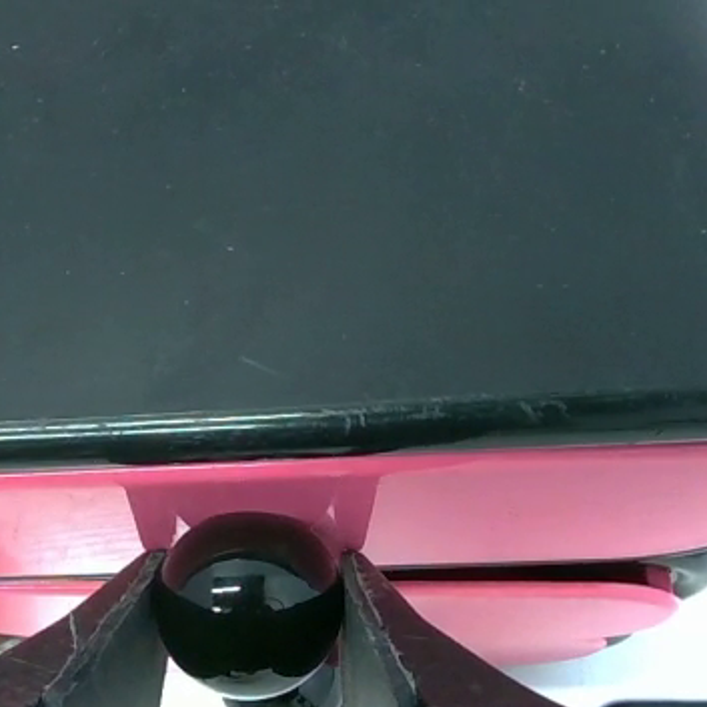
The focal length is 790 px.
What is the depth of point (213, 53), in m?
0.135
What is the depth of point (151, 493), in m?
0.118
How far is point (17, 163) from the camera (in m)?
0.130
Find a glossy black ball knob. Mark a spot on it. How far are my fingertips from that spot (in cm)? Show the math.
Where the fingertips would meet: pixel (250, 570), depth ~ 14.9 cm
Glossy black ball knob: pixel (247, 597), depth ~ 11.9 cm
Forward = object depth - fingertip depth = 11.9 - 14.9 = -3.0 cm
Right of the fingertips ~ 0.1 cm
Down from the fingertips ~ 0.1 cm
Straight-line distance = sqrt(forward**2 + right**2 + down**2) = sqrt((-3.0)**2 + 0.1**2 + 0.1**2) = 3.0 cm
